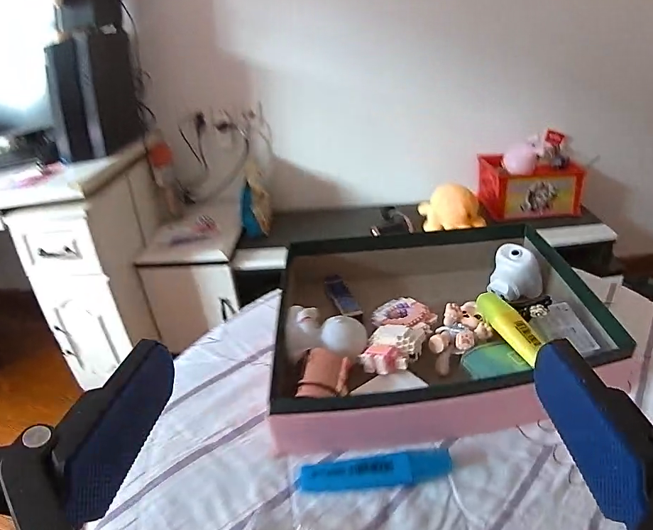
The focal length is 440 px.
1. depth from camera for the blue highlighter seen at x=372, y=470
About 27.1 cm.
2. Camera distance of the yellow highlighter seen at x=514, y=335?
About 31.8 cm.
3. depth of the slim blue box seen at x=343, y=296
About 44.8 cm.
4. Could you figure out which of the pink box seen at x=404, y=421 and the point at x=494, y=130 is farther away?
The point at x=494, y=130.
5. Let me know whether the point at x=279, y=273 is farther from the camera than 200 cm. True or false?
False.
